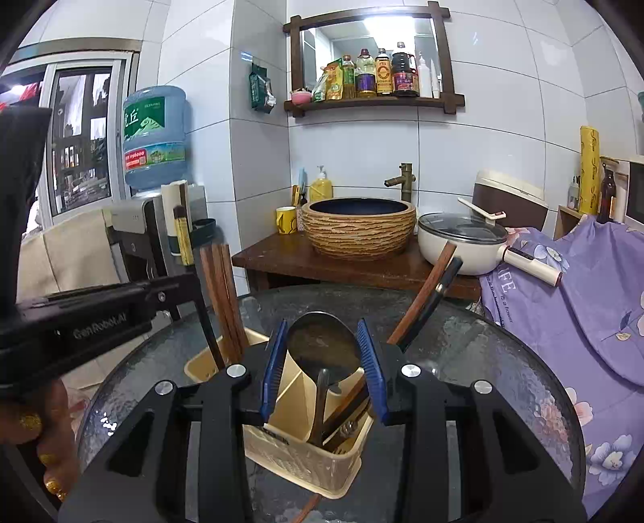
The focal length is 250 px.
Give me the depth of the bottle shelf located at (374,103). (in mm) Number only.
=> 845
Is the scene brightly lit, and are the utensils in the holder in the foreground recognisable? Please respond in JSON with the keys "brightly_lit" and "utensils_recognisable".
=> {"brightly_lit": true, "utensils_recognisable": true}
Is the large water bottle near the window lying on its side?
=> No, it is upright.
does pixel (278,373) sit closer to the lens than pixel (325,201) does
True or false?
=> True
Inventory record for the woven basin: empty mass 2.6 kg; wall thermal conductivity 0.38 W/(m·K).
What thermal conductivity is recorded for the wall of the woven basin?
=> 0.38 W/(m·K)
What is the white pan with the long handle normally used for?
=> Cooking food.
